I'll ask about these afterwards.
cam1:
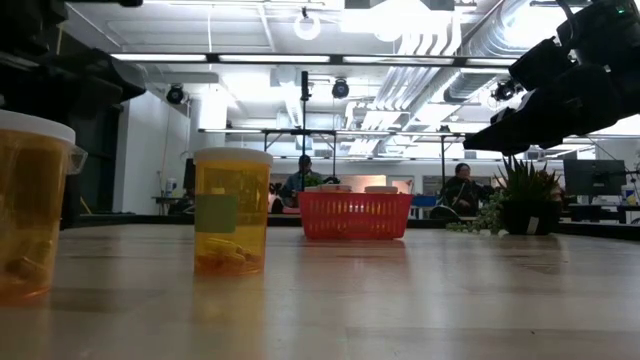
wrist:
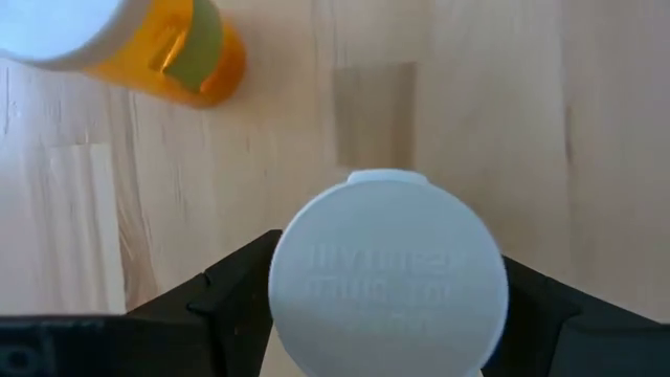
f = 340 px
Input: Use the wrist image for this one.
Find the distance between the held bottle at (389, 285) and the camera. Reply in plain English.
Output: 63 millimeters.
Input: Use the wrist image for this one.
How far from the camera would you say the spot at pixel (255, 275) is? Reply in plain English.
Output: Depth: 79 millimeters.
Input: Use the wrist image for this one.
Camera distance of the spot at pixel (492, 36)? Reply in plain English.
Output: Depth: 122 millimeters.
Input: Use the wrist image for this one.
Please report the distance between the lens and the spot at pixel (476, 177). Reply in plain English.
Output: 125 millimeters from the camera.
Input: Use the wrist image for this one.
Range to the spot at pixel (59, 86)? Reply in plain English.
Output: Approximately 142 millimeters.
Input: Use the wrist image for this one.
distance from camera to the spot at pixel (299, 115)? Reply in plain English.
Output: Approximately 131 millimeters.
